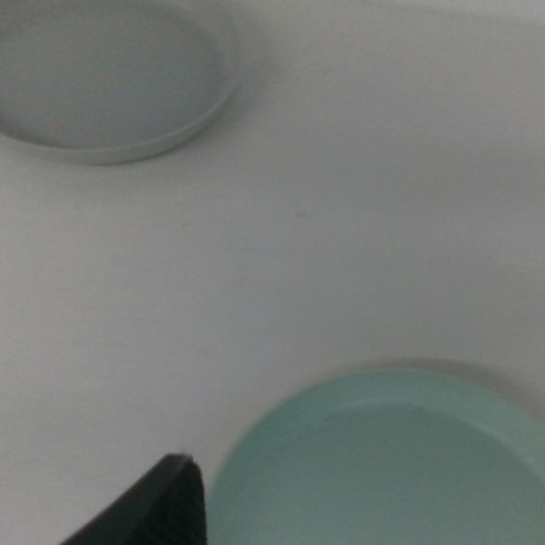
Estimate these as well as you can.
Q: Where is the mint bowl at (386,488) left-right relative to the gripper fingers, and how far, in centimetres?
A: About 1.4 cm to the right.
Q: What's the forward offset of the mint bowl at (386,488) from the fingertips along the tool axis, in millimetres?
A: Roughly 206 mm ahead of the tips.
